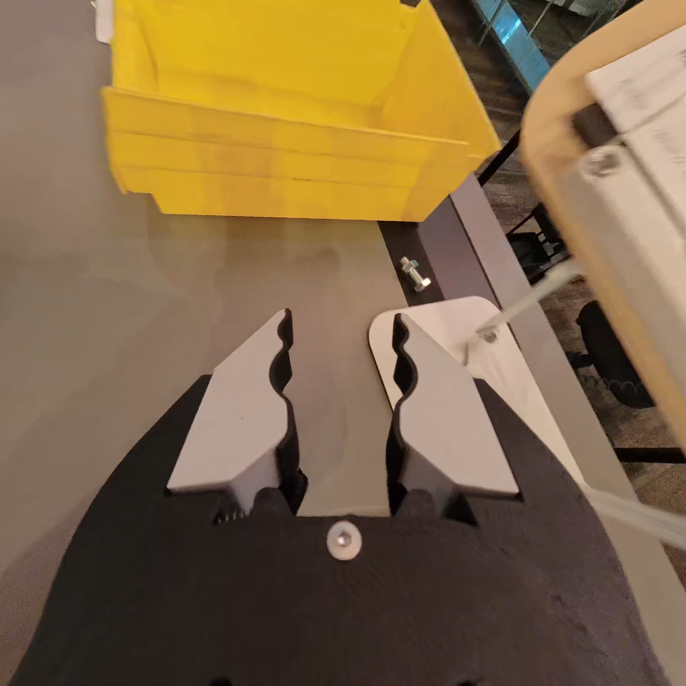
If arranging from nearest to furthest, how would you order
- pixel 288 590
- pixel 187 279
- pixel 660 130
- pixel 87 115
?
1. pixel 288 590
2. pixel 660 130
3. pixel 187 279
4. pixel 87 115

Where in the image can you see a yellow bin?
(278,110)

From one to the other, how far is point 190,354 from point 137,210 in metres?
0.135

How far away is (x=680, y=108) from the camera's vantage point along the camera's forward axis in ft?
0.398

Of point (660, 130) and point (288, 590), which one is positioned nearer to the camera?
point (288, 590)

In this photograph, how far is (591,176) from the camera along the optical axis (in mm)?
118

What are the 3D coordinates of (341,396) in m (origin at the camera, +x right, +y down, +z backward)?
(-0.002, 0.044, -0.236)

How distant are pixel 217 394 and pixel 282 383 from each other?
2.5cm

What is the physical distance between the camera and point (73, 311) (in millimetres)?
199

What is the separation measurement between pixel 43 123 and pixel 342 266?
275 mm

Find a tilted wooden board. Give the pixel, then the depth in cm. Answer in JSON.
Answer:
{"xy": [548, 185], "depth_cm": 14.3}

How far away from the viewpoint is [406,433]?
0.242 ft

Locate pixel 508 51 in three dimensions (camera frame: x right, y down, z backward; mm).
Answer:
(1764, -3104, -3066)

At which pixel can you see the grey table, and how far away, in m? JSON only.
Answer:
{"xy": [110, 297], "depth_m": 0.210}

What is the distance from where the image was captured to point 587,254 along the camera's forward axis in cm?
13.0

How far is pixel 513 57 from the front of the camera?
303.4 centimetres

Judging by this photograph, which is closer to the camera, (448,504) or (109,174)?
(448,504)

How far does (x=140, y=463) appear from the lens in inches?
2.59

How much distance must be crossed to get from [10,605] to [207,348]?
161mm

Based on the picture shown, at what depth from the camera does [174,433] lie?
7.3 cm
